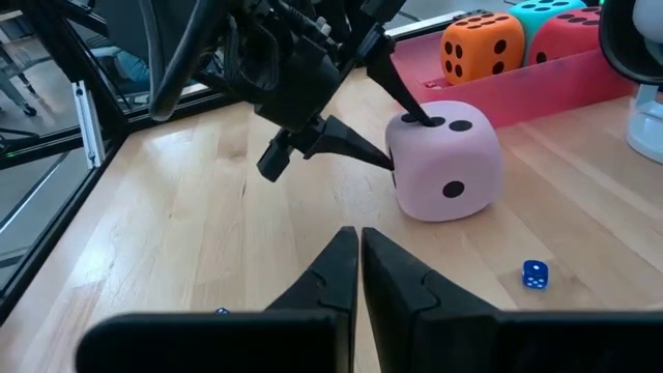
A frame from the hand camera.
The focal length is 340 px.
i wonder if the pink die at (448, 154) is wider than 16 centimetres
Answer yes or no. Answer: No
How far is the red die at (567, 35) to the tiny blue cube at (535, 268)? A rough figure will do. Answer: 28 centimetres
What's the 3D distance the orange die at (484, 37) to the pink die at (448, 154)? A rough figure will do. Answer: 24 centimetres
Farther one, the pink die at (448, 154) or the red die at (567, 35)? Answer: The red die
